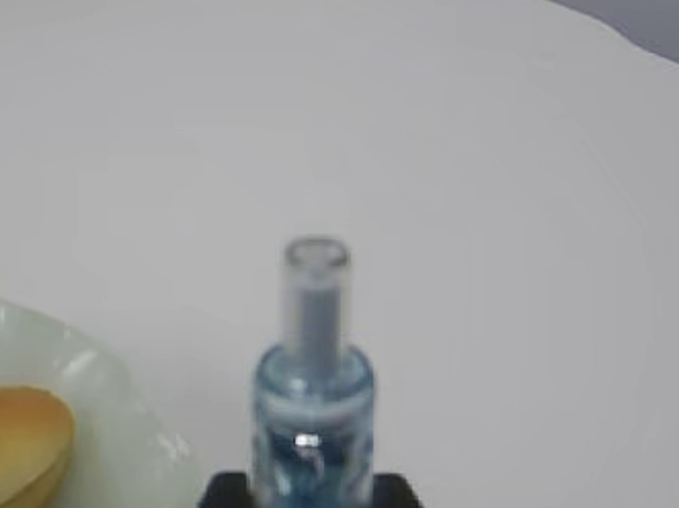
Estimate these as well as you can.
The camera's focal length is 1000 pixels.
Question: Camera distance of the spot at (x=651, y=101)?
Answer: 31.5 inches

Question: please estimate depth for the spot at (x=520, y=402)
Answer: 19.7 inches

Question: Next, the distance between the spot at (x=386, y=78) and the spot at (x=520, y=402).
Answer: 13.7 inches

